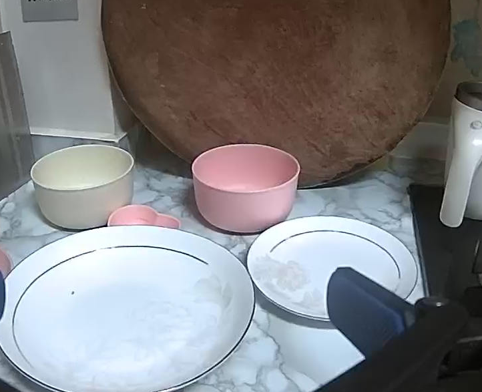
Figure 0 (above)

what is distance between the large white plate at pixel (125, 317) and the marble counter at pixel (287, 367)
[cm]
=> 13.4
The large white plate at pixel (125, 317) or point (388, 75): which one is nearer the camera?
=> large white plate at pixel (125, 317)
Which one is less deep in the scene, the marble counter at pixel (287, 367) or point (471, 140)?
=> marble counter at pixel (287, 367)
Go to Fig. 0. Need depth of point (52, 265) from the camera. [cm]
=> 41.5
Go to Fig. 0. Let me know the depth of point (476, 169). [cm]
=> 45.6
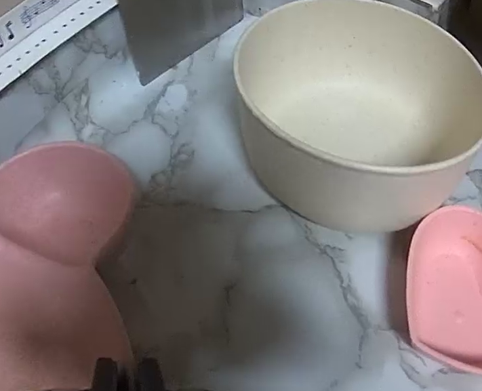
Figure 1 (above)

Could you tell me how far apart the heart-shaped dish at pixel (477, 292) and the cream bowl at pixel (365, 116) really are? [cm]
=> 11.0
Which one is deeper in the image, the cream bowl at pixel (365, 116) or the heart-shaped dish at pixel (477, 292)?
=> cream bowl
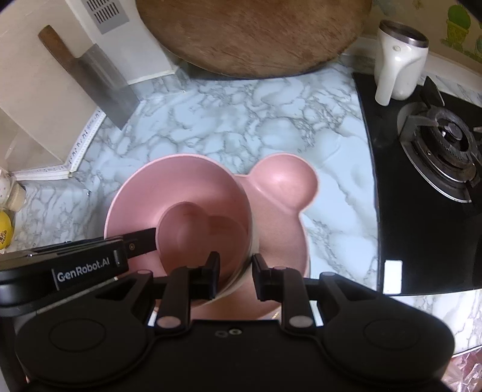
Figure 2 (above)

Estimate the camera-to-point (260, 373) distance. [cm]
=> 4.0
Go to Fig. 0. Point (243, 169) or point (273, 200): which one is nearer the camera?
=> point (273, 200)
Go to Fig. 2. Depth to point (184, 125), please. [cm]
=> 38.6
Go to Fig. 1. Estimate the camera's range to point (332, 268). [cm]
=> 21.4
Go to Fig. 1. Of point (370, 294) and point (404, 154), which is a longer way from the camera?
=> point (404, 154)
